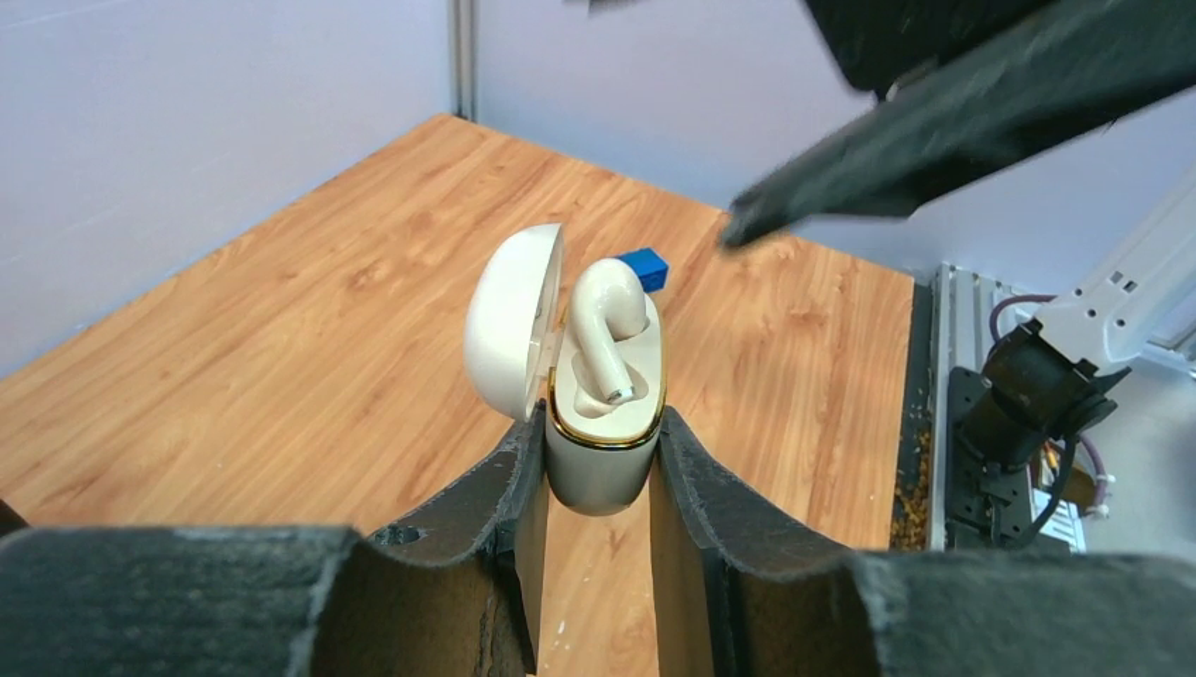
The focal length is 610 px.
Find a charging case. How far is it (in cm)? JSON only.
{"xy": [521, 344], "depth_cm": 10.5}
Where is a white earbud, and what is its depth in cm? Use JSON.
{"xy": [608, 310], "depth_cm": 12.6}
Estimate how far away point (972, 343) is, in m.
0.699
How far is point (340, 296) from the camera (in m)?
0.607
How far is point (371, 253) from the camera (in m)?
0.660
